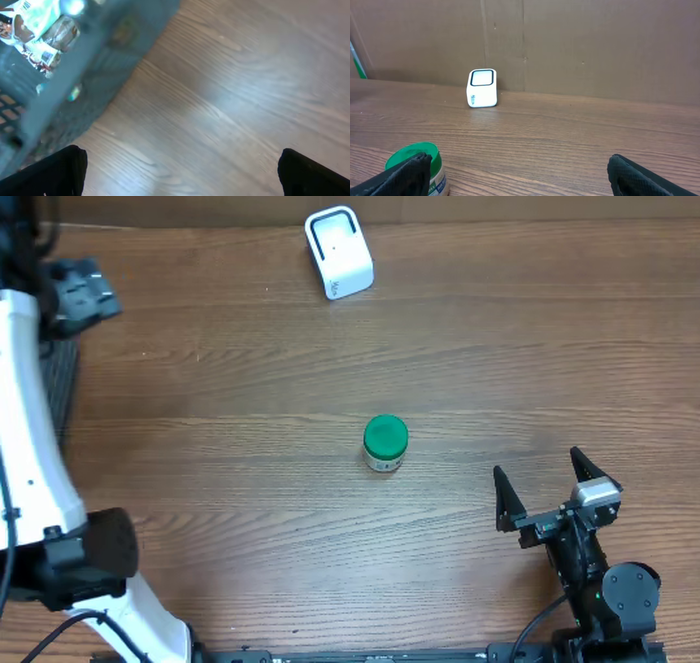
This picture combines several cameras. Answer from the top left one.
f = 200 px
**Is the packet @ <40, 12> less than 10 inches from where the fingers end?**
no

